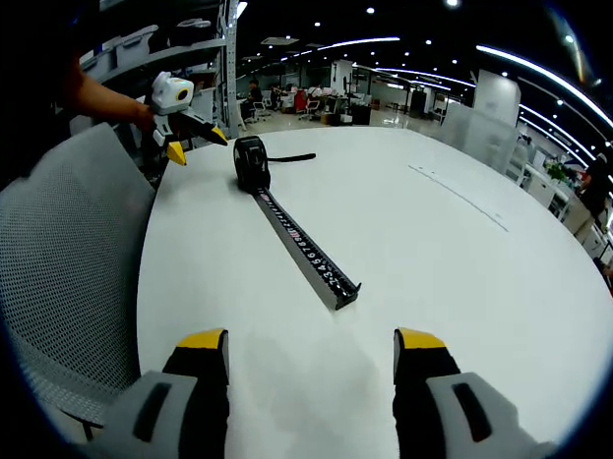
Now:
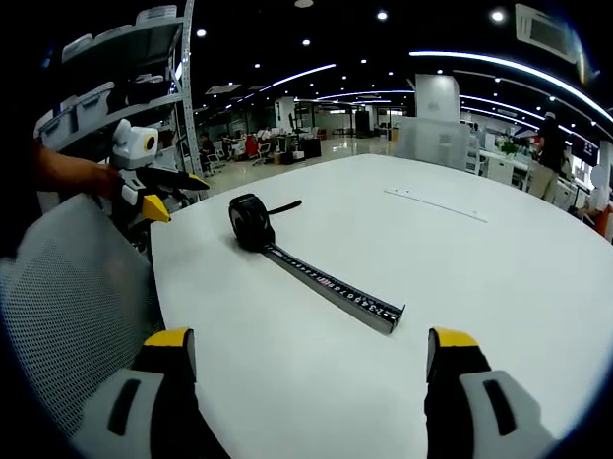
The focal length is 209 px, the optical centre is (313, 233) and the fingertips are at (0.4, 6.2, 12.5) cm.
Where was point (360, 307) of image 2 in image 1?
[315, 270]
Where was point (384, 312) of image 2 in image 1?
[337, 284]
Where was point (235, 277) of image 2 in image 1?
[219, 212]
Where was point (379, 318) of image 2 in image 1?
[328, 289]
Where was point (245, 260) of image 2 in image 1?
[234, 198]
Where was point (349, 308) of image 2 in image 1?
[306, 268]
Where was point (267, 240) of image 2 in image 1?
[261, 183]
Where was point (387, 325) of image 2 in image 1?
[333, 299]
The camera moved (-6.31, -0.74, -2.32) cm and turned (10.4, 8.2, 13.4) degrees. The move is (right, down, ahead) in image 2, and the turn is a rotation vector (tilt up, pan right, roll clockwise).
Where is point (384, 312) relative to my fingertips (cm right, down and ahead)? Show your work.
Match in image 1: (337, 284)
Lens distortion: too large to triangulate
Depth ≈ 19.5 cm
Right of the camera ≈ 7.3 cm
Down from the camera ≈ 8.1 cm
From the fingertips = (right, down, depth) − fingertips = (7.3, 8.1, 19.5) − (0.4, 6.2, 12.5) = (6.9, 1.9, 7.0) cm
Would the fingertips close on that exact spot? no
